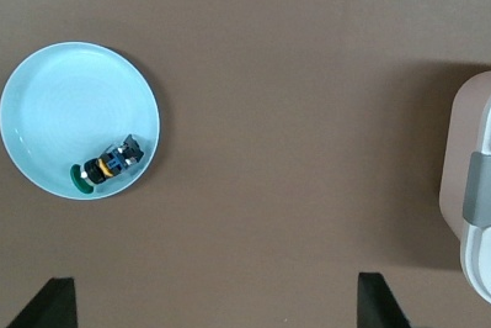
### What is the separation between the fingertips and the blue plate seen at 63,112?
Distance is 44.7 cm.

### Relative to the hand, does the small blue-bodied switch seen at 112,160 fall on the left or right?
left

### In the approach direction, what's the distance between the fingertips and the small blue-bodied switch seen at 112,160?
36.5 cm more.

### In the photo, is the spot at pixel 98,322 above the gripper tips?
No.

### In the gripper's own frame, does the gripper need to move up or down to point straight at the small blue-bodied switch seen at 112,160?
It's down.

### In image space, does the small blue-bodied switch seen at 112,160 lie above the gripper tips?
Yes.

